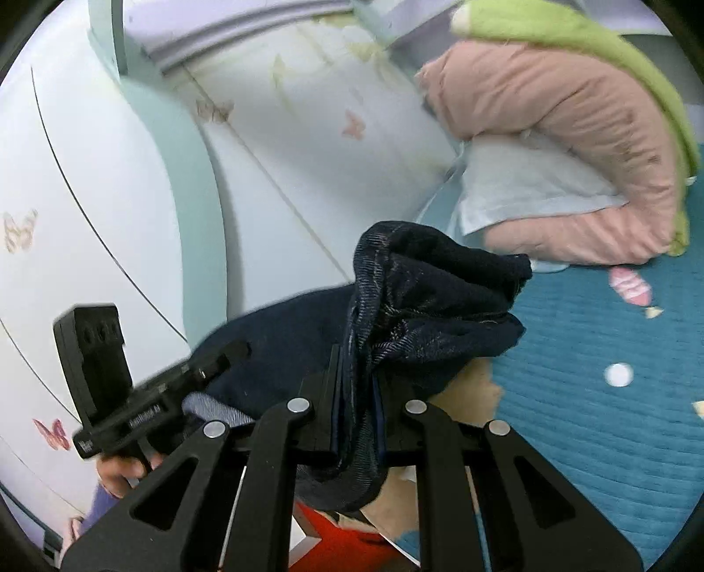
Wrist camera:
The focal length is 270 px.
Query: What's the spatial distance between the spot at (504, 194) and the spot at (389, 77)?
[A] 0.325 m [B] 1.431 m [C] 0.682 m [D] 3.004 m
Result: [C]
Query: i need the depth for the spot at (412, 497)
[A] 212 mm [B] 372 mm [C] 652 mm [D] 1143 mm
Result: [A]
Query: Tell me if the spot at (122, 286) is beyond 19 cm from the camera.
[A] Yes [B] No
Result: [A]
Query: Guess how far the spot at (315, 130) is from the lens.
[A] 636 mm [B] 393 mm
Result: [A]
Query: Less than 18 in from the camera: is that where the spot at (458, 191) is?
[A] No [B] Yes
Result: [A]
